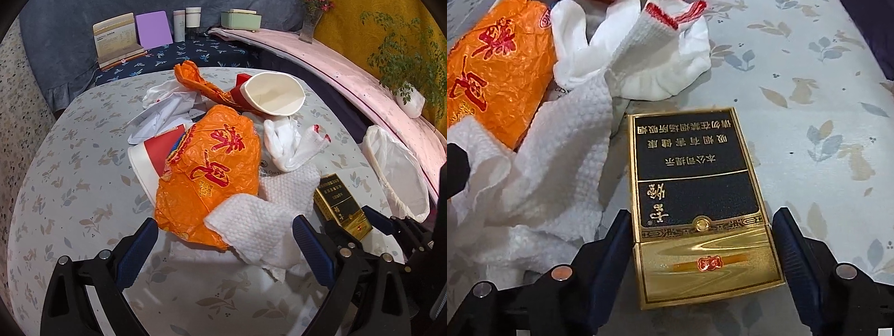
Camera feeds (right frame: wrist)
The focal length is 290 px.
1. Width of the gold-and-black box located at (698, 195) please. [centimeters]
About 5.1 cm.
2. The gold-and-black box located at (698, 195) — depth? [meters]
About 0.110 m.
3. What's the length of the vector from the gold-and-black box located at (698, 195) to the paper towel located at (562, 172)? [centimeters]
I'd say 5.9 cm.
